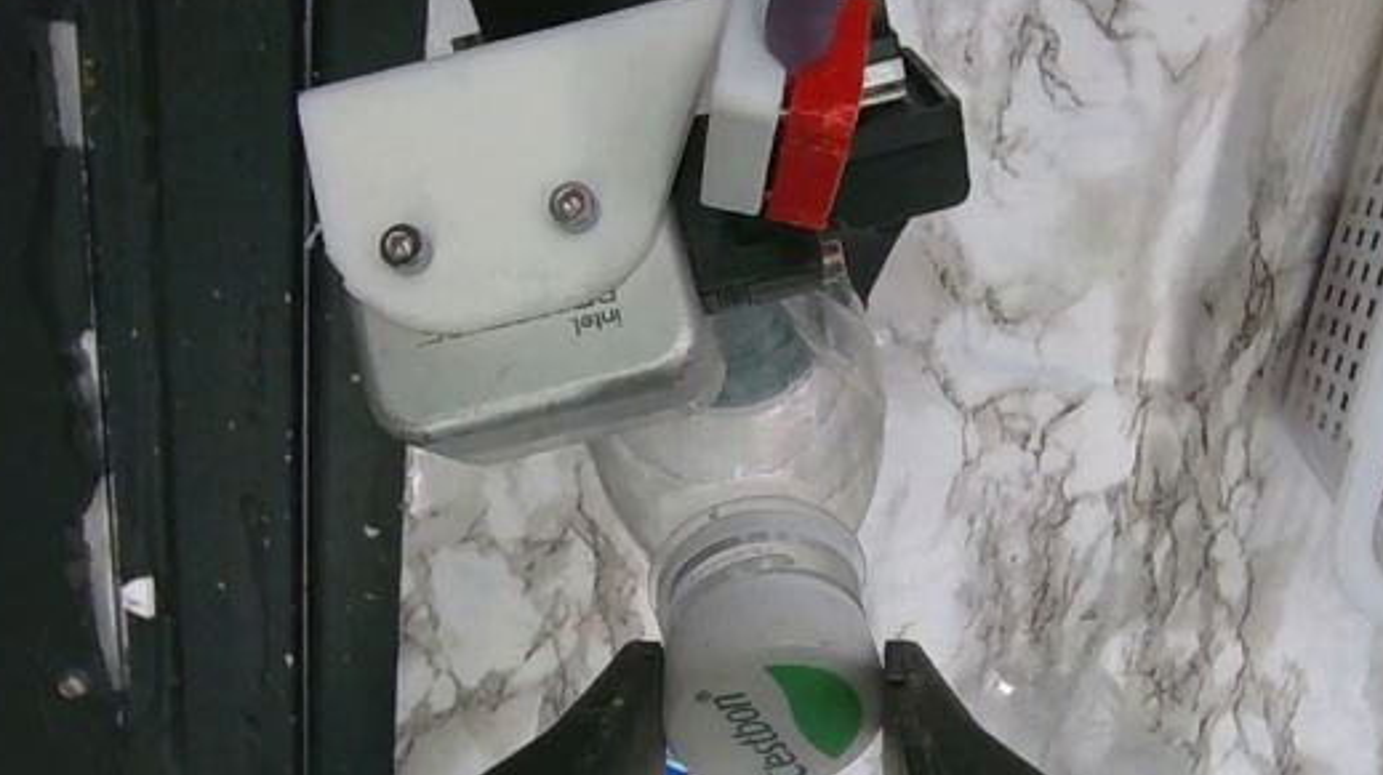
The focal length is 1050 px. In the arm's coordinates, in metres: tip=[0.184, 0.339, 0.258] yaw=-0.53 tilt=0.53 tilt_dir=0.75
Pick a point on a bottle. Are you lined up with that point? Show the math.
Bottle: pixel (747, 494)
Going straight down, the gripper lands at: (779, 663)
Offset right in the picture ≈ -0.002 m
Offset up in the picture ≈ 0.020 m
Picture right, in the arm's axes = (cos(yaw), sin(yaw)) = (cos(-0.53), sin(-0.53)) = (0.863, -0.506)
Picture up, in the arm's axes = (-sin(yaw), cos(yaw)) = (0.506, 0.863)
Move = offset right * picture right + offset up * picture up = -0.002 * (0.863, -0.506) + 0.020 * (0.506, 0.863) = (0.008, 0.018) m
Target = tip + move = (0.184, 0.339) + (0.008, 0.018) = (0.192, 0.357) m
Distance to move = sqrt(0.008^2 + 0.018^2) = 0.01970 m
Lined up (within 0.02 m)? 0.01970 < 0.02, so yes
